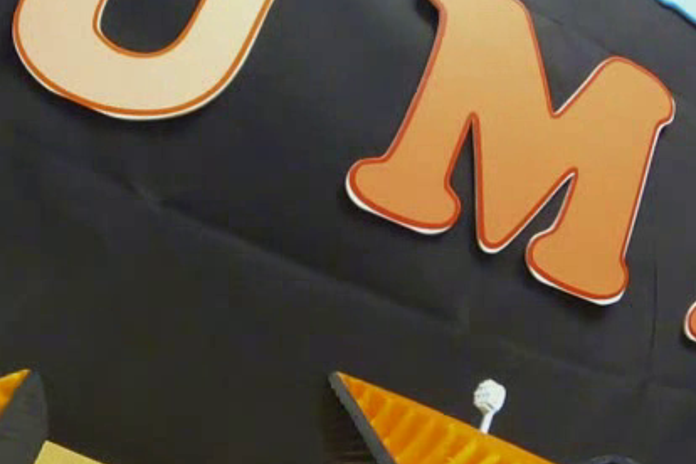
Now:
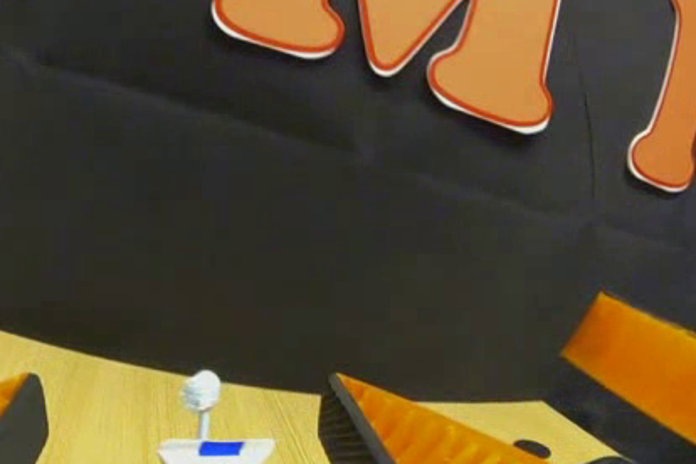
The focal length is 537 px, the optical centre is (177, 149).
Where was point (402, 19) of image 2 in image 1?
[511, 201]
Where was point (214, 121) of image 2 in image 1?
[328, 282]
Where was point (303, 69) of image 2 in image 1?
[419, 243]
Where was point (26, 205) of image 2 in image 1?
[123, 340]
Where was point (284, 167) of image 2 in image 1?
[386, 331]
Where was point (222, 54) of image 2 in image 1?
[348, 223]
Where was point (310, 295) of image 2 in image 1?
hidden
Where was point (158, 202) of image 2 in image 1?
[260, 354]
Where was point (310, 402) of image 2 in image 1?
out of view
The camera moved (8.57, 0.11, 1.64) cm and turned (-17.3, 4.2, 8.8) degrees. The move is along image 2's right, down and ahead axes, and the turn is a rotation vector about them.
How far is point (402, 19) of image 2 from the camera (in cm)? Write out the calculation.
In image 1: (511, 201)
Lens distortion: too large to triangulate
Depth ≈ 48.3 cm
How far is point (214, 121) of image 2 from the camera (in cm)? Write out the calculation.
In image 1: (328, 282)
Lens distortion: too large to triangulate
Depth ≈ 51.5 cm
